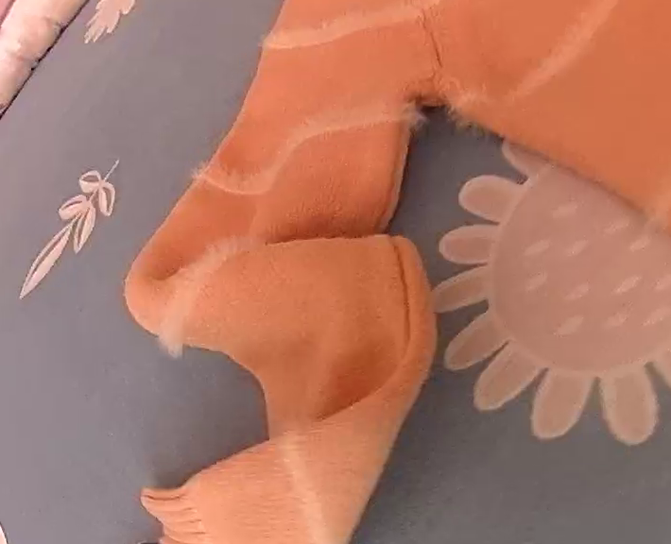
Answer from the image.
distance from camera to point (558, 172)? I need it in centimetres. About 28.6 cm.
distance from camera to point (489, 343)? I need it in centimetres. About 27.5 cm.
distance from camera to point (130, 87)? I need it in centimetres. About 58.3 cm.
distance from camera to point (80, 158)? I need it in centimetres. About 59.1 cm.
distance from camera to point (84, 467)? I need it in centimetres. About 41.6 cm.
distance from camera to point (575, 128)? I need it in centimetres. About 28.2 cm.
